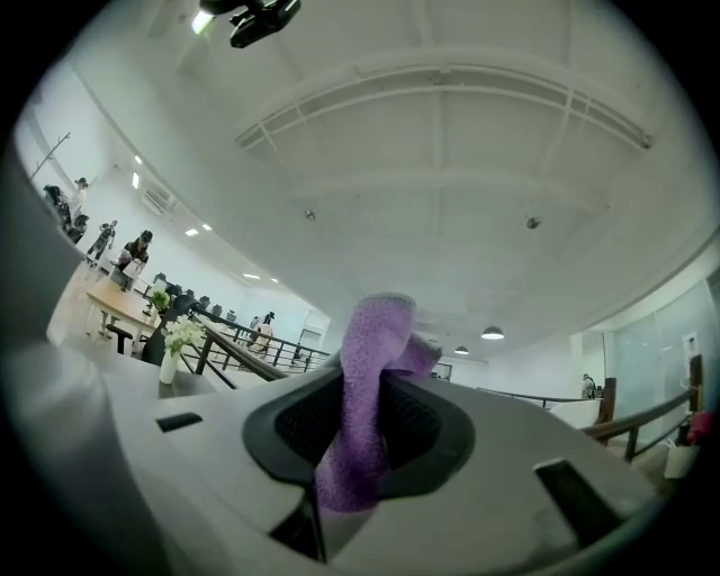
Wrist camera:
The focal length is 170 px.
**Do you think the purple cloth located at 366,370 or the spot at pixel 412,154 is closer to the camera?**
The purple cloth located at 366,370 is closer.

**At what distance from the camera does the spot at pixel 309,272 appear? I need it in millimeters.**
Maybe 3736 millimeters.

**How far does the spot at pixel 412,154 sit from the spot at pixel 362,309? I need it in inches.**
Roughly 97.7 inches in a straight line.

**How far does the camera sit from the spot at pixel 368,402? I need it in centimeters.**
That's 9.0 centimeters.

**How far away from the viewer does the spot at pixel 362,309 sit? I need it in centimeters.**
The spot at pixel 362,309 sits about 10.9 centimeters away.

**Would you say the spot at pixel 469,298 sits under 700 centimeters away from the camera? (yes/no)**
Yes.

